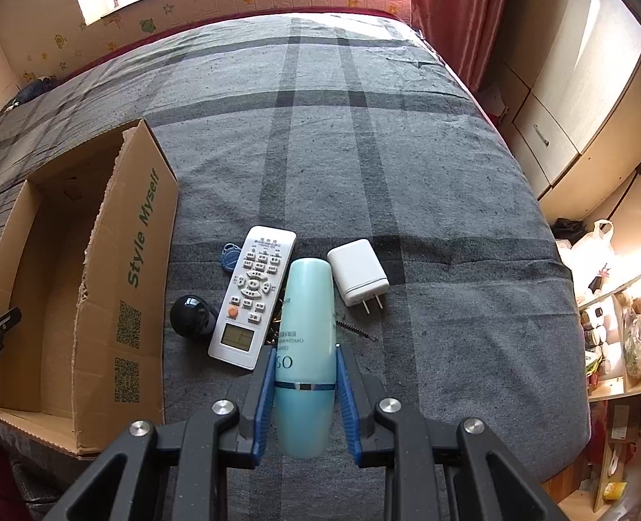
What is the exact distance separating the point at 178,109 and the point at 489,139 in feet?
1.734

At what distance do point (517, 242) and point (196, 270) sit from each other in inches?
14.35

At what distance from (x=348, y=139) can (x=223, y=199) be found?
0.184 m

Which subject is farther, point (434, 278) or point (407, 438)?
point (434, 278)

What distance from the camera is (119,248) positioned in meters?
0.178

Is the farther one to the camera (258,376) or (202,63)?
(202,63)

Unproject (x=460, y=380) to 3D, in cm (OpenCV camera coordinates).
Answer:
(12.8, 10.5, 21.4)

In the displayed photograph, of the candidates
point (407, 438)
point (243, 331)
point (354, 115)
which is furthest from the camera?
point (354, 115)

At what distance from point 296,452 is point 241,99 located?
48.7cm

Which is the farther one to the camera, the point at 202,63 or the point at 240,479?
the point at 202,63

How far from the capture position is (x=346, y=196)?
30.5cm

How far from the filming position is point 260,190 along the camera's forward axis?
0.310 metres

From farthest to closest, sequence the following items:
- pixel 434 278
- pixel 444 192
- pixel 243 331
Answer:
pixel 444 192 > pixel 434 278 > pixel 243 331

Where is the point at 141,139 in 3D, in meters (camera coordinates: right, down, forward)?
(-0.170, -0.123, 0.215)

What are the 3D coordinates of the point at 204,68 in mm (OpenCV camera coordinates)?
(-248, -433, 479)

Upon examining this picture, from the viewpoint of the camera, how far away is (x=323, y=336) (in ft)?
0.352

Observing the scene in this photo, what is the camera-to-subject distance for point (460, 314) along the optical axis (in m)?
0.242

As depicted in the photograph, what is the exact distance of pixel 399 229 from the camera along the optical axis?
0.285 metres

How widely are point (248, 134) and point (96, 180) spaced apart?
8.59 inches

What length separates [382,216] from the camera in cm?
29.3

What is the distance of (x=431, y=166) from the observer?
0.334 m

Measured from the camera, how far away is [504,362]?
21.4cm

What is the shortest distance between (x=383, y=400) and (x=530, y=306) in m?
0.263
